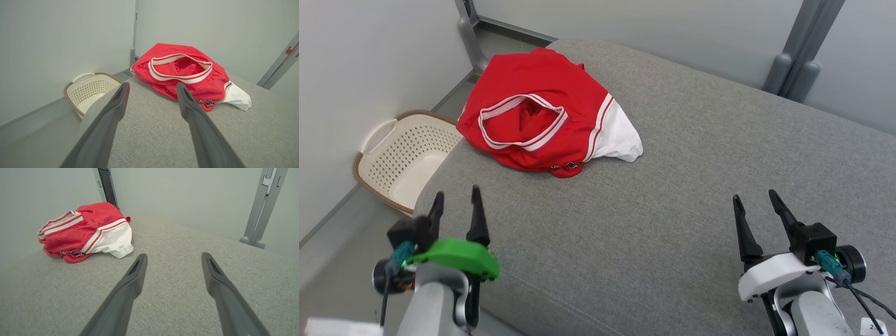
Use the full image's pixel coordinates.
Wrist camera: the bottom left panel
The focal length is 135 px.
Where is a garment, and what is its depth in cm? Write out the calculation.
Pixel: (84, 231)
Edges: (38, 238), (131, 228)
Size in pixels = √((131 - 38)² + (238 - 228)²) = 94 px
Real size ≈ 22.8 cm
Distance from the camera = focal length · real size / size in pixels = 135 · 22.8 / 94 = 32.7 cm
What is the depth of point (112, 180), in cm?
102.6
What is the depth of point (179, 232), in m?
0.403
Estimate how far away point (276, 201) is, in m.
0.500
